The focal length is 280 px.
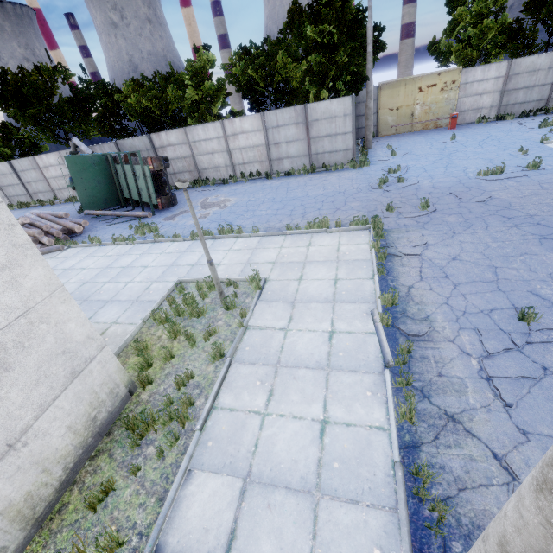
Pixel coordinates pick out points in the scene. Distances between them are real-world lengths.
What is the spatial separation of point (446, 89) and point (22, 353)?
28525mm

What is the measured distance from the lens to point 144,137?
19.6 metres

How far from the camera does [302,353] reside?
569cm

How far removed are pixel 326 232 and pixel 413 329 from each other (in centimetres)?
540

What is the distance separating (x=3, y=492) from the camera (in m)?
3.51

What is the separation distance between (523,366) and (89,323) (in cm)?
732

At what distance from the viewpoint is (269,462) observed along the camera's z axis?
4.10m

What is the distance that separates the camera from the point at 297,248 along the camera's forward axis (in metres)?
9.54

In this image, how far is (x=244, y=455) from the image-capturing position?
4242mm

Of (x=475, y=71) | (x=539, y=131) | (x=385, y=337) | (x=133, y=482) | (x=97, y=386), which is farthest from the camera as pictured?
(x=475, y=71)

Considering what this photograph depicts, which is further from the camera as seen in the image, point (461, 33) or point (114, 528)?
point (461, 33)

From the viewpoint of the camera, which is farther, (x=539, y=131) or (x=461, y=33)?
(x=461, y=33)

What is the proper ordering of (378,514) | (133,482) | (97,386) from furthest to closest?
(97,386), (133,482), (378,514)

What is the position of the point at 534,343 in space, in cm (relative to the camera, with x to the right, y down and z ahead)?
(465, 121, 498)

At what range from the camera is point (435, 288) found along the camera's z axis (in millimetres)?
6656

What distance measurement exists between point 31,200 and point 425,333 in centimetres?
3341

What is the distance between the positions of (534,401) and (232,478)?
4.64m

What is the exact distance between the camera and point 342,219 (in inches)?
430

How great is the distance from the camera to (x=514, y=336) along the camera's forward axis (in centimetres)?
513

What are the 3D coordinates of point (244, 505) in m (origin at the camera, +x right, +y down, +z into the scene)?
(-0.43, 3.04, 3.67)

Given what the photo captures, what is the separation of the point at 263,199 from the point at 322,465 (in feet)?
42.5

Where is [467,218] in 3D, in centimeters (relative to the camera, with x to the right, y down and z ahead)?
(638, -195, 926)

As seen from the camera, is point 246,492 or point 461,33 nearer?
point 246,492
